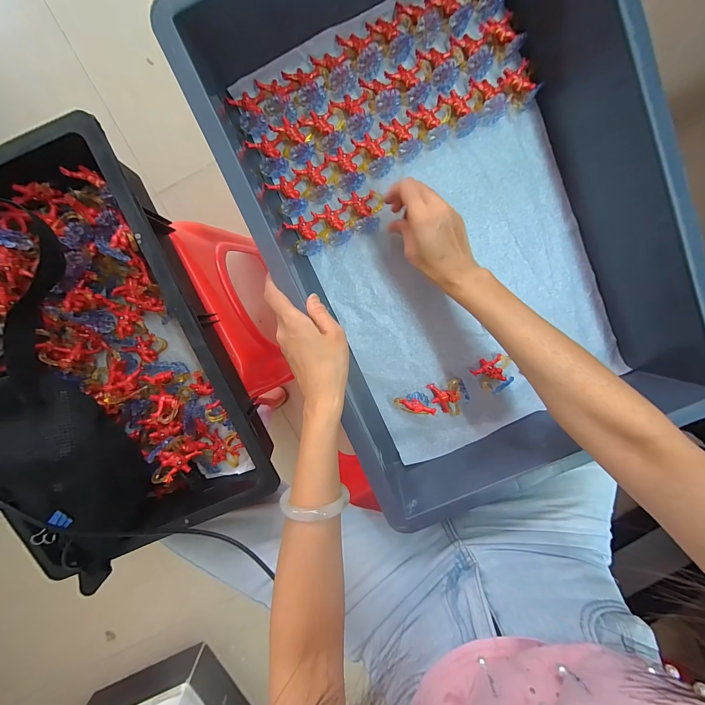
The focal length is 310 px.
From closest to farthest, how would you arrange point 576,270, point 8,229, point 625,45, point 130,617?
point 625,45
point 8,229
point 576,270
point 130,617

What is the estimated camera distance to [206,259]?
472 millimetres

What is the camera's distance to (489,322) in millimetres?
323

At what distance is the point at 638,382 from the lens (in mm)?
430

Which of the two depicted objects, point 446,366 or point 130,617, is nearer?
point 446,366

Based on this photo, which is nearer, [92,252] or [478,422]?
[92,252]

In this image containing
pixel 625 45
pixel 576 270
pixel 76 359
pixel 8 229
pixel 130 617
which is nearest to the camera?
pixel 625 45

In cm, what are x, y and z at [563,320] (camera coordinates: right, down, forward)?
(30.5, -4.7, 44.1)

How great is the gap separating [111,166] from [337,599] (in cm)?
47.4

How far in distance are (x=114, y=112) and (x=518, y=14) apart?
998 mm

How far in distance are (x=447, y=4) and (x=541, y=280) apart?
0.36 meters

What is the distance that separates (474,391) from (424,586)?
0.848 feet

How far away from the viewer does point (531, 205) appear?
419mm

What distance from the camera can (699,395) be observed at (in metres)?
0.36

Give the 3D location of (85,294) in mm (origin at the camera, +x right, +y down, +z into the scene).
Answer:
(-315, -68, 360)

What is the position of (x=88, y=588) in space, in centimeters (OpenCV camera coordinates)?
(-30.5, 27.2, 35.2)

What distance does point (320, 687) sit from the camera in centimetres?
24.1

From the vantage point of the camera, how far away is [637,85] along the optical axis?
29.7cm

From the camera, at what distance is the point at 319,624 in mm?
259

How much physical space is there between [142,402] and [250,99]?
416 millimetres

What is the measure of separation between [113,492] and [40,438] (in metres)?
0.10

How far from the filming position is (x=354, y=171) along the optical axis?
1.290 feet

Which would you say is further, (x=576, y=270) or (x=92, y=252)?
(x=576, y=270)
